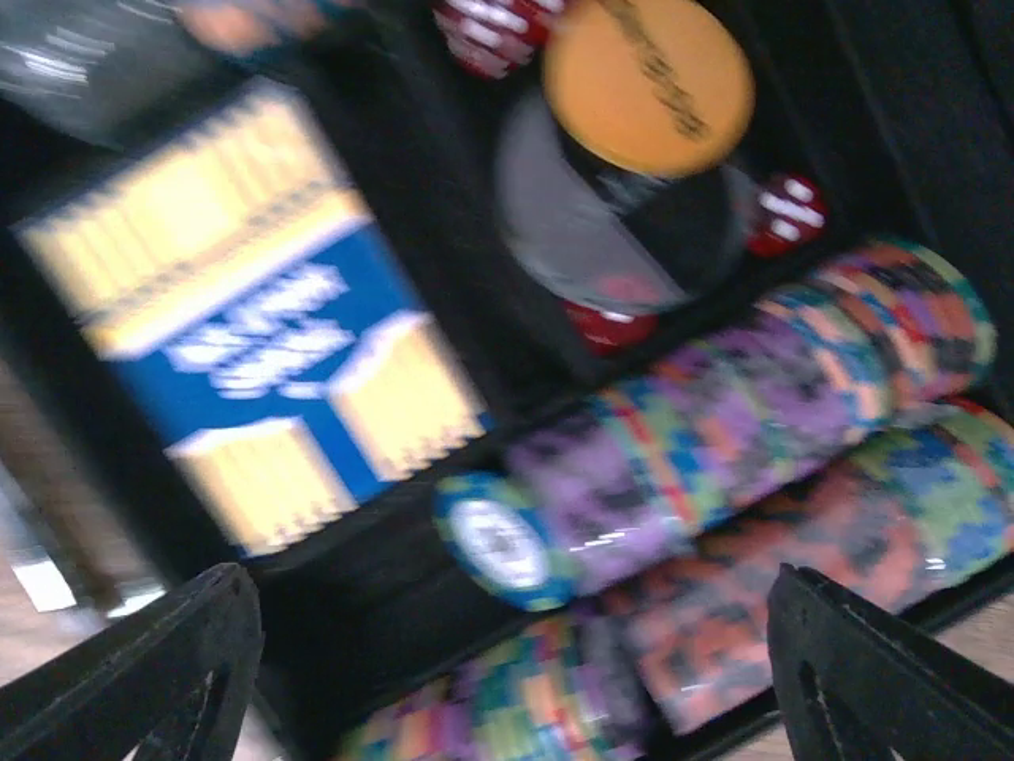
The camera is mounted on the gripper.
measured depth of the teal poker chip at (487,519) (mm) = 147
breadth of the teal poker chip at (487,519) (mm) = 39
